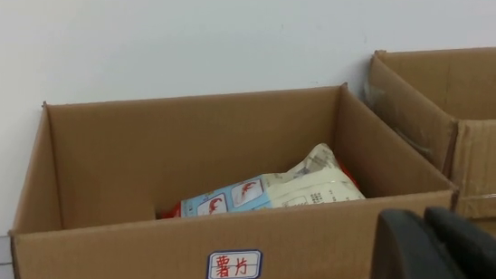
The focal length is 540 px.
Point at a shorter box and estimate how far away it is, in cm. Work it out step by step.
Pixel: (144, 264)
Edges: (20, 203), (450, 203)
Size in the image = 450 - 20 = 430 px
Physical size ≈ 30.1 cm
Distance from the camera = focal length × physical size / size in the image = 540 × 30.1 / 430 = 37.8 cm
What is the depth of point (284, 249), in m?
0.376
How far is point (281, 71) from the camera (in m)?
0.569
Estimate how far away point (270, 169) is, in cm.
59.2
